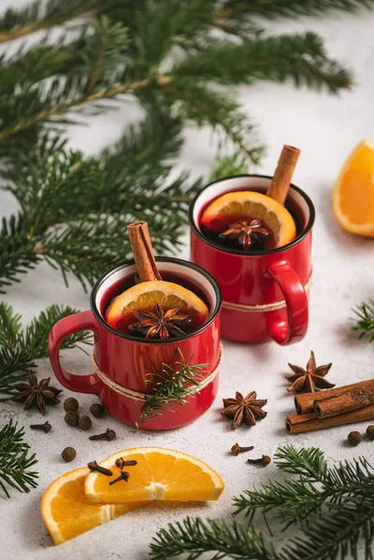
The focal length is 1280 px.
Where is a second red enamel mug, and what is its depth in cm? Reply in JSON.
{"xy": [259, 272], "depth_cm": 82.6}
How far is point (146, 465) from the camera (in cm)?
75.4
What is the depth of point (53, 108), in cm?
98.2
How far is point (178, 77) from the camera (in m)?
1.029
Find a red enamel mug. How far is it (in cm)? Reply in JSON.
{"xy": [142, 355], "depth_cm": 75.7}
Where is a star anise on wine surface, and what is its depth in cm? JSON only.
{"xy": [161, 322], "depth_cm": 76.9}
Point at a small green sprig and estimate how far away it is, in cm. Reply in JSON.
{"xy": [171, 387], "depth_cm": 75.9}
